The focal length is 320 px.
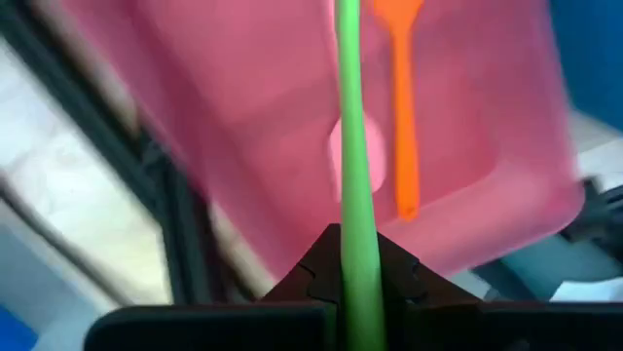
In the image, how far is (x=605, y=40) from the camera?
0.209 metres

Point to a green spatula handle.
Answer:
(352, 146)

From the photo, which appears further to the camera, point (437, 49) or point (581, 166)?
point (581, 166)

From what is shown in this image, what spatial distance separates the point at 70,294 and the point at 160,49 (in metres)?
0.248

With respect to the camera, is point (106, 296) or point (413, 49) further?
point (106, 296)

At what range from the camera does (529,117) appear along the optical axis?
22.1cm

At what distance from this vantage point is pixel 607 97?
0.224 meters

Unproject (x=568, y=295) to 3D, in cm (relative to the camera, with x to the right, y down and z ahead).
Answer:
(25.5, 11.8, 31.3)

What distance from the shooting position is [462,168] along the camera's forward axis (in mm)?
247

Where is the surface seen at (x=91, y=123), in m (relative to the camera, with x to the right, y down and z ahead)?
(-0.146, -0.036, 0.205)

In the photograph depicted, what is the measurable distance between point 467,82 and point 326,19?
4.21 inches

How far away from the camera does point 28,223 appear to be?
0.824 feet

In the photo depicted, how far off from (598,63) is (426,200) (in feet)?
0.486

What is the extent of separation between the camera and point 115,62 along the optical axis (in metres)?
0.169

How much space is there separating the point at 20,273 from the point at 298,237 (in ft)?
0.830

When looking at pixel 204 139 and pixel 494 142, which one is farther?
pixel 494 142

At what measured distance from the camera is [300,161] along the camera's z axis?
242 mm

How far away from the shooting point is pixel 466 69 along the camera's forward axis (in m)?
0.216
